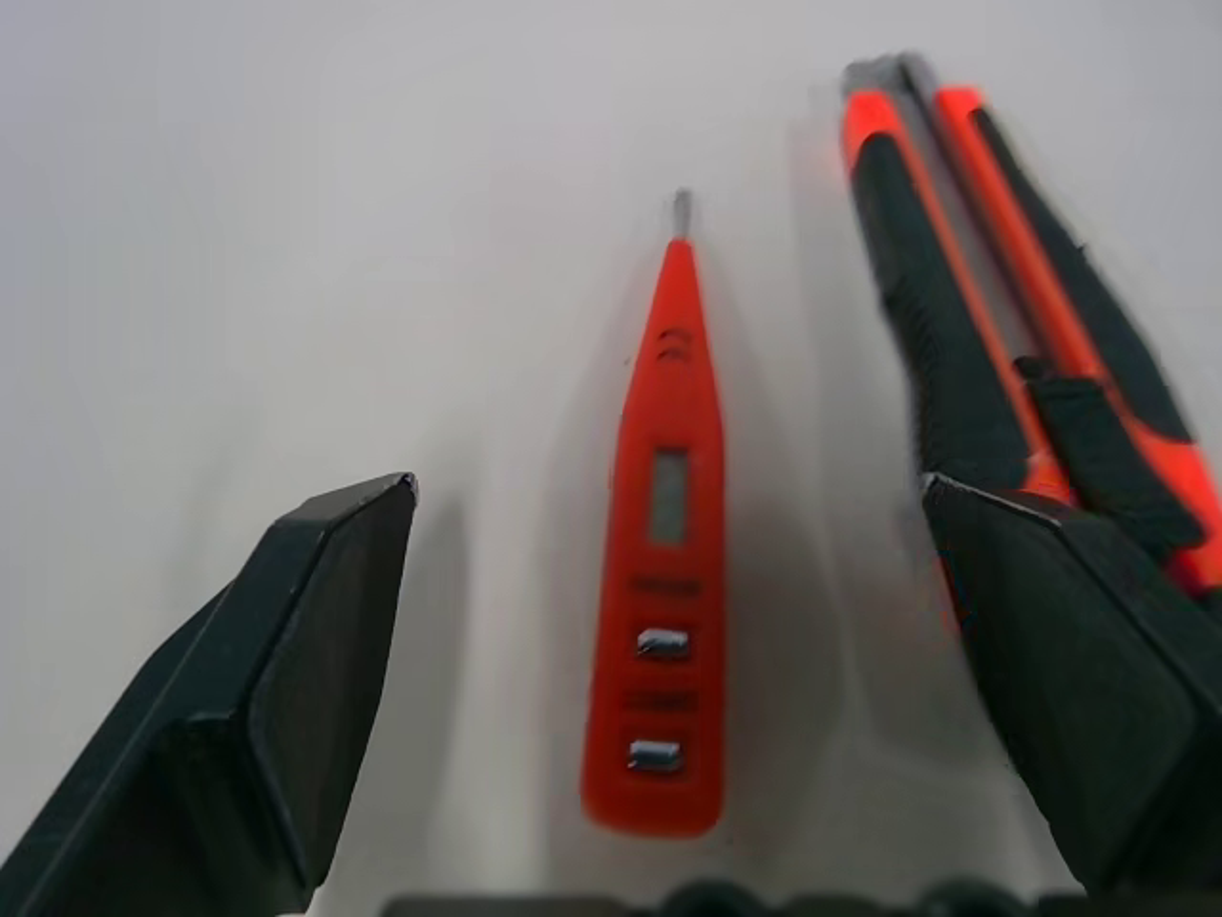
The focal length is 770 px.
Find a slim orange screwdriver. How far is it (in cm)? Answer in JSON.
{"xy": [659, 575], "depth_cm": 9.9}
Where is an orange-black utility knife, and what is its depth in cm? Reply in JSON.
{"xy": [1014, 325], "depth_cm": 12.8}
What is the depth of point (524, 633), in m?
0.105
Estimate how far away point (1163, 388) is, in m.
0.110
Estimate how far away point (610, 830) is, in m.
0.094
